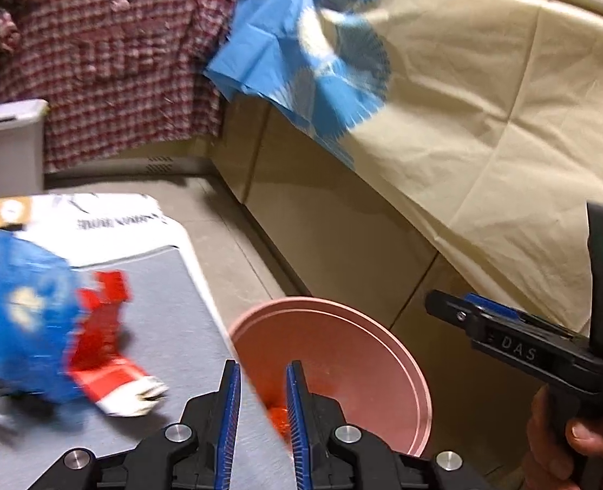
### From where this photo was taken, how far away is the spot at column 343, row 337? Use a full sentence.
Relative to the camera, the spot at column 343, row 337 sits at a depth of 442 mm.

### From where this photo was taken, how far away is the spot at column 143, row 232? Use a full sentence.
Relative to the camera, the spot at column 143, row 232 sits at a depth of 367 mm.

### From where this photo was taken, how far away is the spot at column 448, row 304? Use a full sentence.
Relative to the camera, the spot at column 448, row 304 sits at a depth of 212 mm.

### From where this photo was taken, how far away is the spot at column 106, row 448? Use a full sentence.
Relative to the camera, the spot at column 106, row 448 sits at a depth of 165 mm.

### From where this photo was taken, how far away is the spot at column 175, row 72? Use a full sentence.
Relative to the camera, the spot at column 175, row 72 sits at a depth of 948 mm.

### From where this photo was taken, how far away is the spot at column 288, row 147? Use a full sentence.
Relative to the camera, the spot at column 288, row 147 sits at a depth of 769 mm.

